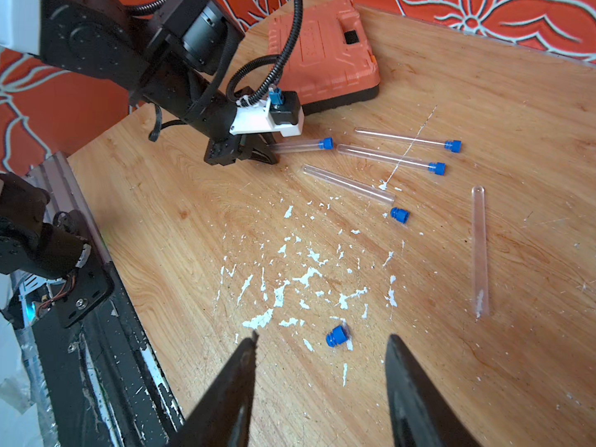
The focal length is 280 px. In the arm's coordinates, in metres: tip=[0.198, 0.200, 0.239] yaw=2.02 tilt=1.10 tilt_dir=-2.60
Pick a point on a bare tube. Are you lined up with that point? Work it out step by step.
Bare tube: at (479, 251)
Spot straight below the gripper: (365, 390)
Offset right in the image ≈ 0.142 m
Offset up in the image ≈ 0.125 m
Image right, in the arm's axes = (cos(yaw), sin(yaw)) = (cos(2.02), sin(2.02)) = (-0.434, 0.901)
Image up, in the arm's axes = (-sin(yaw), cos(yaw)) = (-0.901, -0.434)
Move = offset right × image right + offset up × image up = 0.142 × (-0.434, 0.901) + 0.125 × (-0.901, -0.434) = (-0.174, 0.074) m
Target = tip + move = (0.198, 0.200) + (-0.174, 0.074) = (0.024, 0.274) m
Distance to move = √((-0.174)² + 0.074²) = 0.189 m
Lined up (within 0.02 m)? 0.189 ≥ 0.02, so no
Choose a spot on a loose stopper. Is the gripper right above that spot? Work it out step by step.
Loose stopper: at (399, 214)
Spot straight below the gripper: (365, 390)
Offset right in the image ≈ 0.059 m
Offset up in the image ≈ 0.175 m
Image right, in the arm's axes = (cos(yaw), sin(yaw)) = (cos(2.02), sin(2.02)) = (-0.434, 0.901)
Image up, in the arm's axes = (-sin(yaw), cos(yaw)) = (-0.901, -0.434)
Move = offset right × image right + offset up × image up = 0.059 × (-0.434, 0.901) + 0.175 × (-0.901, -0.434) = (-0.183, -0.023) m
Target = tip + move = (0.198, 0.200) + (-0.183, -0.023) = (0.015, 0.177) m
Distance to move = √((-0.183)² + (-0.023)²) = 0.184 m
Lined up (within 0.02 m)? 0.184 ≥ 0.02, so no
